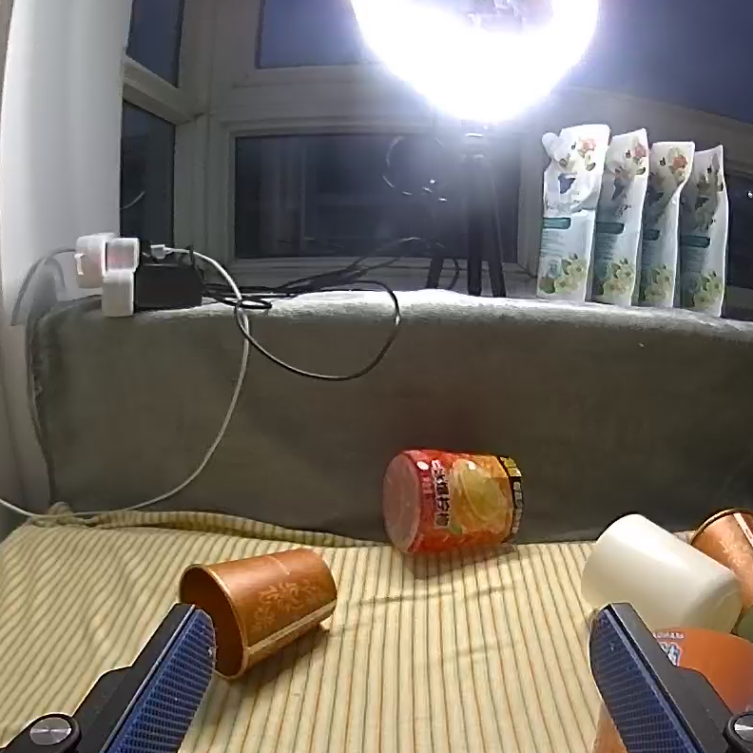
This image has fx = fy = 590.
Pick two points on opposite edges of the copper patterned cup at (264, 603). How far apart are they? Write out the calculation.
Real span ~ 6.0 cm
Opposite edges: (242, 559), (287, 647)
Span in pixels = sqrt((287 - 242)**2 + (647 - 559)**2) = 99 px
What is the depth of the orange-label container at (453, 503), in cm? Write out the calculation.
Real span ~ 8.5 cm
Opposite edges: (452, 452), (452, 557)
Span in pixels = 557 - 452 = 105 px
Depth = focal length * real span / span in pixels = 590 * 8.5 / 105 = 47.8 cm
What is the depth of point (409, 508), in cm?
45.7
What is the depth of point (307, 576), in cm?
35.9
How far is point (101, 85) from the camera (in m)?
0.604
